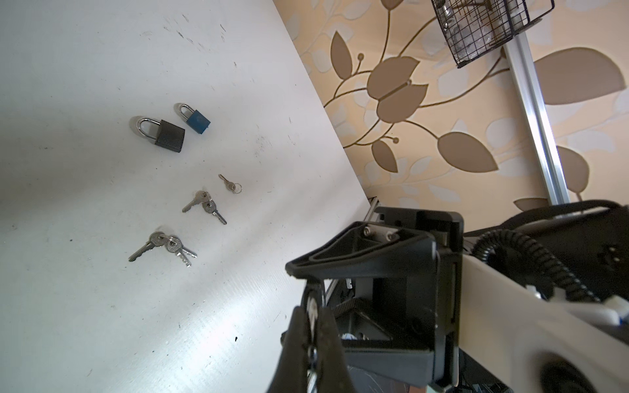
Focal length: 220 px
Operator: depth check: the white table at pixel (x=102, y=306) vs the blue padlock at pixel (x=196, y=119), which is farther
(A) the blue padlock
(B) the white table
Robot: A
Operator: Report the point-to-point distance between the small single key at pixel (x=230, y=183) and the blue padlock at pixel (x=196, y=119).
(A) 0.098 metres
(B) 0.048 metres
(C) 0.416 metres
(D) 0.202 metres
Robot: A
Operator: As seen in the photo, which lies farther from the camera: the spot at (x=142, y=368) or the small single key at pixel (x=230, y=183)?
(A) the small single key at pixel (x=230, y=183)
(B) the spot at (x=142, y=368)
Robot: A
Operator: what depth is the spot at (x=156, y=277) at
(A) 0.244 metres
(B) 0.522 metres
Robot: A
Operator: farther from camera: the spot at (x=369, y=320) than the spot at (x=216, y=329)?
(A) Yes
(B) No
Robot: B
